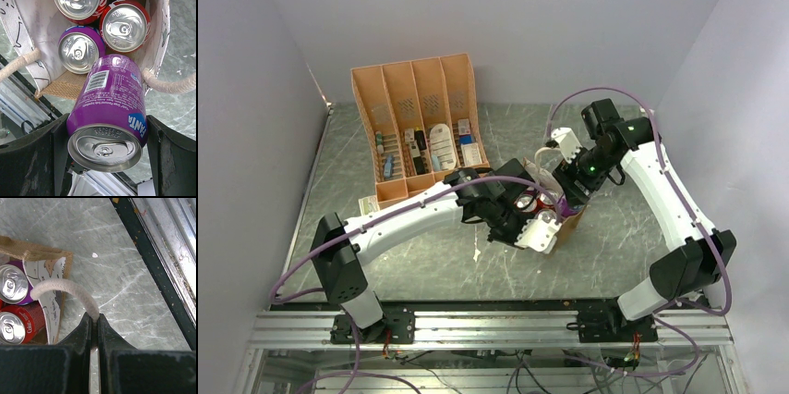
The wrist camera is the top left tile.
**What's the grasp width for the purple Fanta can at 112,98?**
5.8cm.

